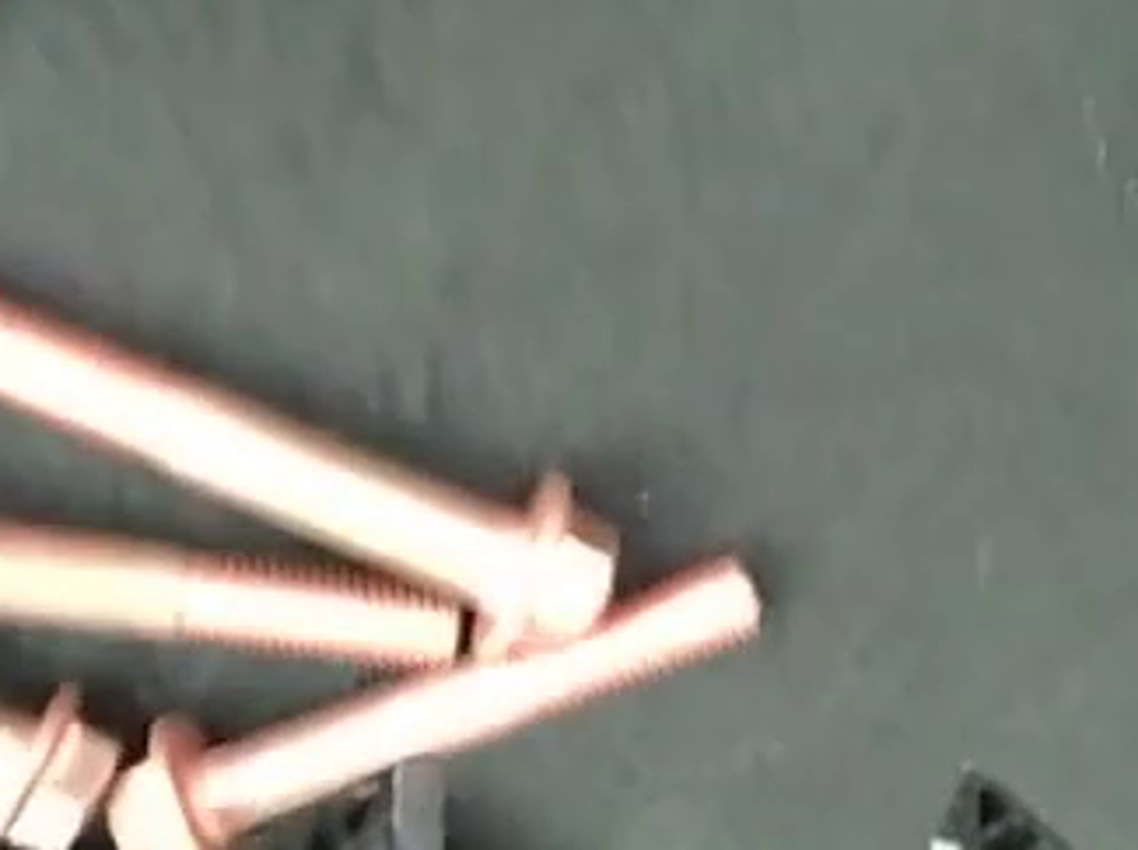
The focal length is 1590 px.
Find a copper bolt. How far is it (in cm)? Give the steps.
Pixel: (183, 802)
Edges: (108, 826), (737, 561)
Span in pixels = sqrt((737 - 108)**2 + (826 - 561)**2) = 683 px
Real span ~ 8.0 cm
Distance = focal length * real span / span in pixels = 1590 * 8.0 / 683 = 18.6 cm
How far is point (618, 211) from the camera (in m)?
0.15
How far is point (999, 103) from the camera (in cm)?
15.1
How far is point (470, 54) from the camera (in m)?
0.15
